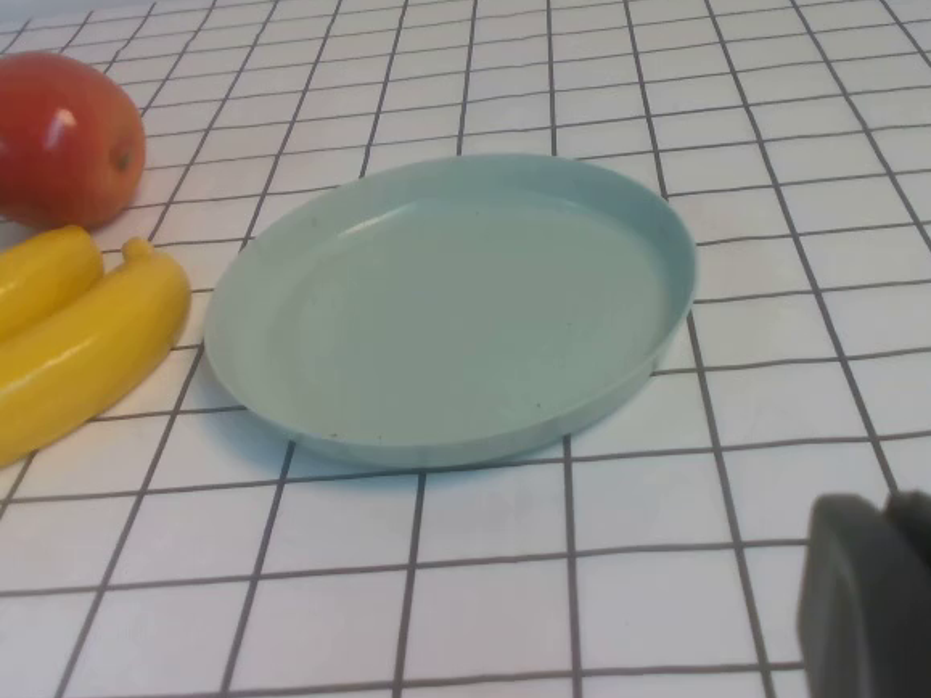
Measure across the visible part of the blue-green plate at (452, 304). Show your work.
Physical size: about 18.6 cm
Edge pixels: (205, 325), (691, 299)
Size in pixels = sqrt((691 - 205)^2 + (325 - 299)^2) = 487 px
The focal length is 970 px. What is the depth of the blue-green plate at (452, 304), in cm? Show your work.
Depth = focal length * physical size / size in pixels = 970 * 18.6 / 487 = 37.0 cm
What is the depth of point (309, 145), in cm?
52.3
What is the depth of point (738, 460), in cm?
31.2
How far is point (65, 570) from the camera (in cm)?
31.6
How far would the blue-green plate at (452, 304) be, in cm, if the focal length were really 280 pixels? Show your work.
Depth = focal length * physical size / size in pixels = 280 * 18.6 / 487 = 10.7 cm
